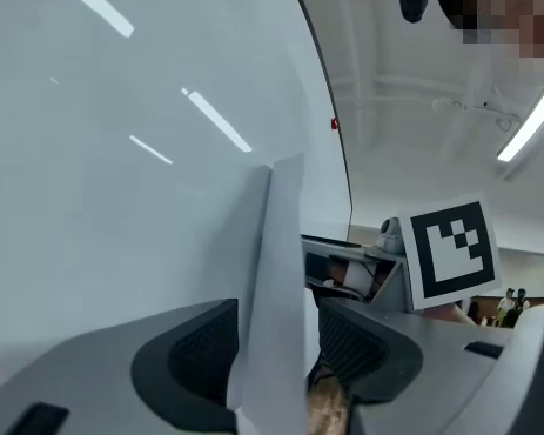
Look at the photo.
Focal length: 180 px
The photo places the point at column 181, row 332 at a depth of 5.9cm.
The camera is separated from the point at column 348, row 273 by 13.1cm.
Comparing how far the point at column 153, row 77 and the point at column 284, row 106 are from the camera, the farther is the point at column 284, row 106.
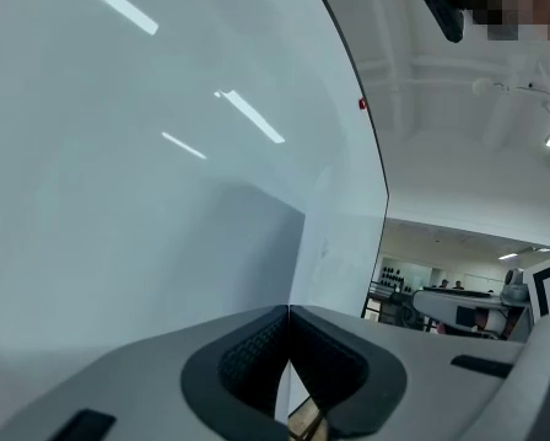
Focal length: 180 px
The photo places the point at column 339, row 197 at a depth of 32.7cm.
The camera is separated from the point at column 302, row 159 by 21.9cm.
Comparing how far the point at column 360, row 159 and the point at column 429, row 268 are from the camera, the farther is the point at column 429, row 268.
